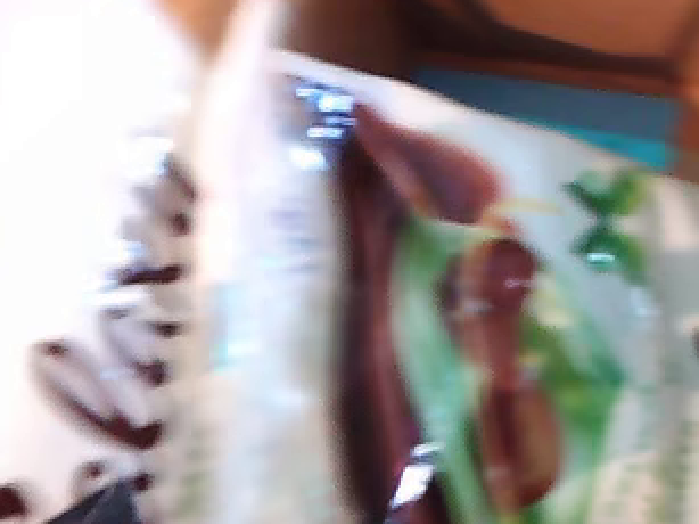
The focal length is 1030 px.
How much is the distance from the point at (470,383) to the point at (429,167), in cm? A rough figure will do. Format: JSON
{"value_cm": 4}
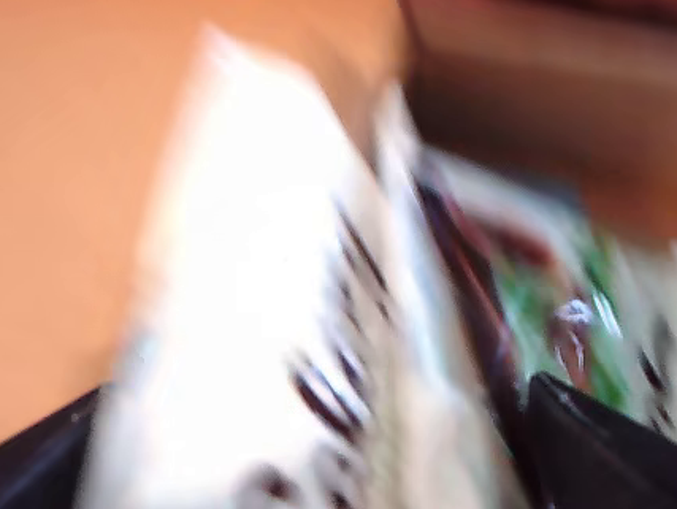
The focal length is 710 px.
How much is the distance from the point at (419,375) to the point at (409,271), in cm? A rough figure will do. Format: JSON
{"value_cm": 2}
